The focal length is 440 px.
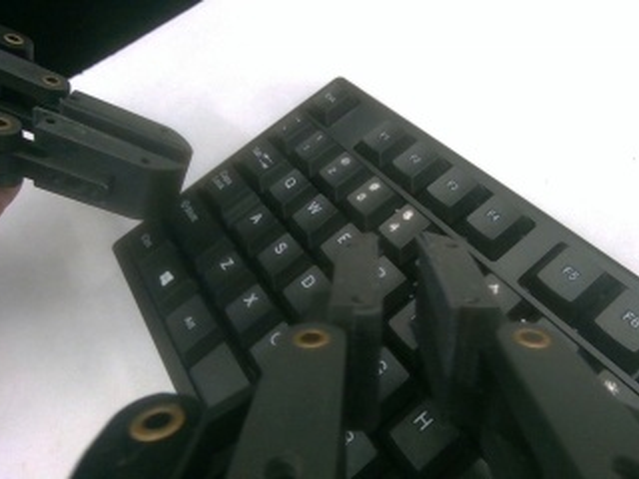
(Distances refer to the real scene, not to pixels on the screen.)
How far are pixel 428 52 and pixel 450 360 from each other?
7.62 inches

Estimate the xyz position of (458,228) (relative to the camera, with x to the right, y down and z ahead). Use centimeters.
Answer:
(4.6, -0.4, 14.0)

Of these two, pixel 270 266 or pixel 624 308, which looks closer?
pixel 624 308

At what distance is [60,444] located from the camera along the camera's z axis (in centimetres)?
16.4

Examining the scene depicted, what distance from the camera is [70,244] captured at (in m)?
0.221

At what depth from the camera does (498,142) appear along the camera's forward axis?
177mm

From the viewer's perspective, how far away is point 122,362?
0.575ft

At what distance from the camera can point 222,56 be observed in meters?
0.279

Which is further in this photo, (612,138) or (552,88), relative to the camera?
(552,88)

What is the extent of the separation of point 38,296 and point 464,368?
203mm

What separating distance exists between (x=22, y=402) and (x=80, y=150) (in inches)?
4.16

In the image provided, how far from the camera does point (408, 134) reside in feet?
0.544

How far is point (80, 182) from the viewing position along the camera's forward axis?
149mm

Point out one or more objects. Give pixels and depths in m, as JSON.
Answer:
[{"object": "home rows", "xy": [266, 240], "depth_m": 0.161}]

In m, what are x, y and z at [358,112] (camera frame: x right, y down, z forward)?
(0.017, -0.054, 0.186)

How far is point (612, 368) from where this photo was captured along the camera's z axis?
10.3cm

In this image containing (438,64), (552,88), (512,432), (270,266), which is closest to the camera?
(512,432)

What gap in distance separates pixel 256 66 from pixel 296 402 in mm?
244
